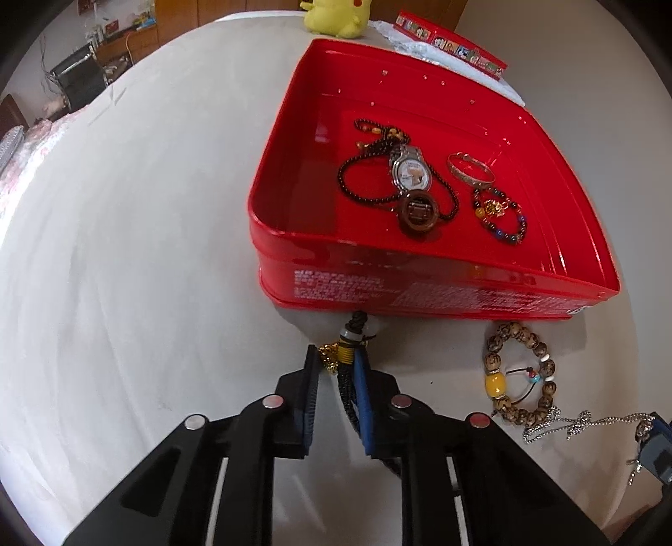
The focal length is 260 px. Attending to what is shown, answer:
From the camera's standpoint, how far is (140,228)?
0.422 feet

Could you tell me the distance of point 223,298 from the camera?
0.124 m

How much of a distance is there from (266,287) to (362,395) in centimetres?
6.4

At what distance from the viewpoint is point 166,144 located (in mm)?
158

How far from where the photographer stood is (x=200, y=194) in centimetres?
14.5

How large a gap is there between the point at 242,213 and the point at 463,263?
12.4cm

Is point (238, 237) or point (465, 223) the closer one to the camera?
point (238, 237)

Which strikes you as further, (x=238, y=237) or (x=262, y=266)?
(x=238, y=237)

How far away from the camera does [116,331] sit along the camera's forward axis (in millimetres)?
105

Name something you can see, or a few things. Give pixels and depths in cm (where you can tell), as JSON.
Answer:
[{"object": "amber bead", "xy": [495, 386], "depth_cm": 12.4}, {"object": "pale bedsheet", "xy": [147, 252], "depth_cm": 12.4}, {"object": "gold charm", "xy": [494, 208], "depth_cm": 18.2}, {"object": "engraved metal bangle", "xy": [468, 170]}, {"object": "round brown pendant", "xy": [415, 210], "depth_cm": 15.3}, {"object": "shallow red plastic tray", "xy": [290, 177]}]

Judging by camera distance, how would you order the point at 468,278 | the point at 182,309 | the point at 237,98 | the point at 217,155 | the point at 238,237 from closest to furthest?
the point at 468,278
the point at 182,309
the point at 238,237
the point at 217,155
the point at 237,98

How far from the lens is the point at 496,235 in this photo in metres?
0.175

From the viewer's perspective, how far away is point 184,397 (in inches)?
4.01

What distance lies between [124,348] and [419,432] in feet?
0.476

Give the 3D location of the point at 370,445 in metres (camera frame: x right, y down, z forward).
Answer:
(0.010, 0.045, 0.062)

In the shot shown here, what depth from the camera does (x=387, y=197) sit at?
0.164 meters

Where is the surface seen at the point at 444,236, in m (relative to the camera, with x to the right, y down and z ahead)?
(0.075, -0.034, 0.165)

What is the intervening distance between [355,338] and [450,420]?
0.192 ft
